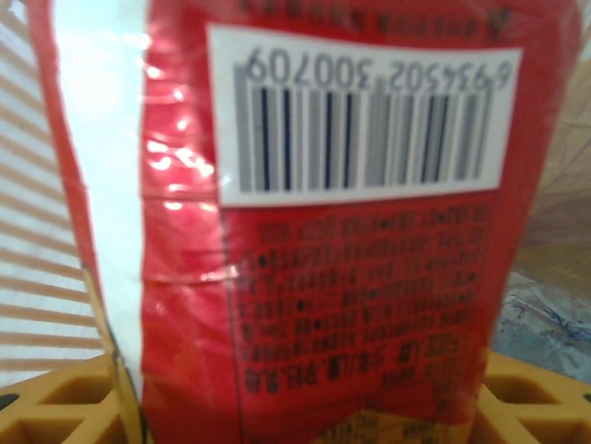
please estimate depth for the red-labelled bottle at pixel x=323, y=296
[inches]
1.8 inches
How far back from the lens is the point at x=67, y=385, in inches?
2.7 inches
How far back from the lens is the point at x=36, y=383, in inches?
2.7 inches
